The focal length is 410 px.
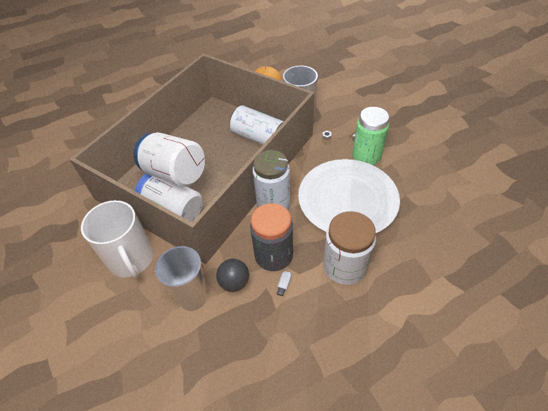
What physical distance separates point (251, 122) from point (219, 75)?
0.565ft

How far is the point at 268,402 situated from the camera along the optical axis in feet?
1.971

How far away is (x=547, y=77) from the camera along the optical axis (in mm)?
1040

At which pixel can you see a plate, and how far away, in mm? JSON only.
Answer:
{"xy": [349, 193], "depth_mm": 830}

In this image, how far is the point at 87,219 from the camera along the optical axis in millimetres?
687

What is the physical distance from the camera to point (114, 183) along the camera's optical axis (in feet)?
2.356

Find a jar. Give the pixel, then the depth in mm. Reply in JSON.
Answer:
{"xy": [170, 158], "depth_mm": 692}

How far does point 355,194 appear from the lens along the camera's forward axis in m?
0.827

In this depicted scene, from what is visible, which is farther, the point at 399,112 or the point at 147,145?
the point at 399,112

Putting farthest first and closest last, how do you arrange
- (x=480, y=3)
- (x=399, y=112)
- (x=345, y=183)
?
(x=480, y=3) > (x=399, y=112) > (x=345, y=183)

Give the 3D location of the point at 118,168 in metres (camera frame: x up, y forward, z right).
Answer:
(0.078, 0.867, -0.333)

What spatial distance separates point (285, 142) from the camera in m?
0.828

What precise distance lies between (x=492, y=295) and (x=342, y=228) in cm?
28.9

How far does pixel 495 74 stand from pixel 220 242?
2.772ft

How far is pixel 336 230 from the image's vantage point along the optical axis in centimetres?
63.8

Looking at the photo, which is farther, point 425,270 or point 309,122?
point 309,122

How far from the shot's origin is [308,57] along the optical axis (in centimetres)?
113.7

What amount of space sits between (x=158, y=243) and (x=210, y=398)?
0.304 metres

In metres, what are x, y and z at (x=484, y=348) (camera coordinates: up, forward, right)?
(-0.223, 0.635, 0.329)
